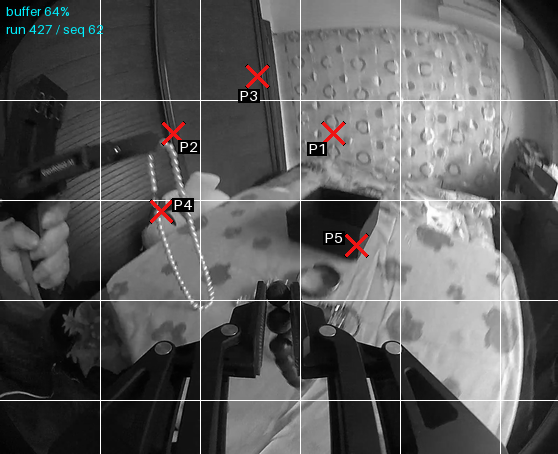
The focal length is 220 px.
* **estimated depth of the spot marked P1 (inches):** 77.9
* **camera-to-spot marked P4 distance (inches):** 27.0
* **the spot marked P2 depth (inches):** 30.5
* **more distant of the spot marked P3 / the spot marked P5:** spot marked P3
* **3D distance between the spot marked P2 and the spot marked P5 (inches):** 34.3
